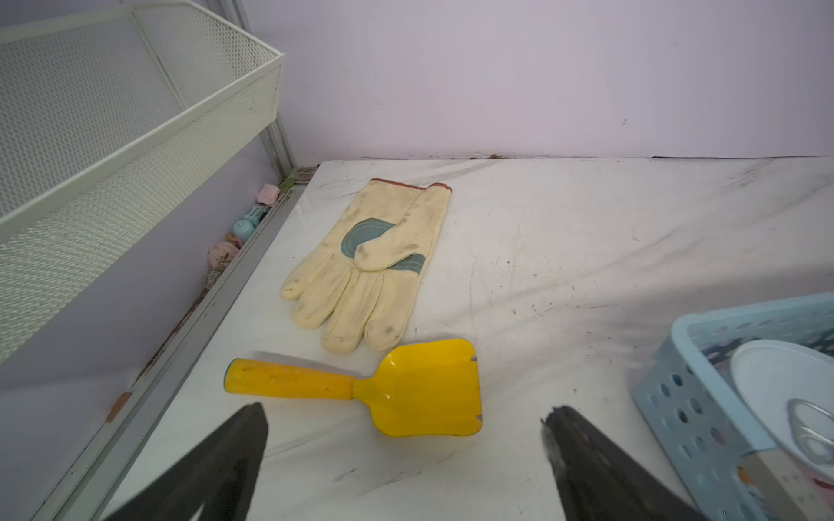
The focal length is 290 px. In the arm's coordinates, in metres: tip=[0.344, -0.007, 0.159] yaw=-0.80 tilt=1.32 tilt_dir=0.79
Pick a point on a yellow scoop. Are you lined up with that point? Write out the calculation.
Yellow scoop: at (419, 388)
Where the gripper would land if it went straight down: (427, 516)
Offset right in the image ≈ -0.002 m
Offset up in the image ≈ 0.074 m
Image right, in the arm's axes = (cos(yaw), sin(yaw)) = (cos(-0.80), sin(-0.80)) = (0.697, -0.717)
Image up, in the arm's axes = (-sin(yaw), cos(yaw)) = (0.717, 0.697)
Move = offset right × image right + offset up × image up = -0.002 × (0.697, -0.717) + 0.074 × (0.717, 0.697) = (0.052, 0.053) m
Goal = tip + move = (0.344, -0.007) + (0.052, 0.053) = (0.396, 0.046) m
Distance to move = √(0.052² + 0.053²) = 0.074 m
Lined up (within 0.02 m)? 0.074 ≥ 0.02, so no
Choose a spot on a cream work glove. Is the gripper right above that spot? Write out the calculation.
Cream work glove: at (374, 266)
Where the gripper would land if it went straight down: (427, 516)
Offset right in the image ≈ -0.047 m
Offset up in the image ≈ 0.193 m
Image right, in the arm's axes = (cos(yaw), sin(yaw)) = (cos(-0.80), sin(-0.80)) = (0.697, -0.717)
Image up, in the arm's axes = (-sin(yaw), cos(yaw)) = (0.717, 0.697)
Move = offset right × image right + offset up × image up = -0.047 × (0.697, -0.717) + 0.193 × (0.717, 0.697) = (0.106, 0.168) m
Goal = tip + move = (0.344, -0.007) + (0.106, 0.168) = (0.450, 0.161) m
Distance to move = √(0.106² + 0.168²) = 0.199 m
Lined up (within 0.02 m)? 0.199 ≥ 0.02, so no
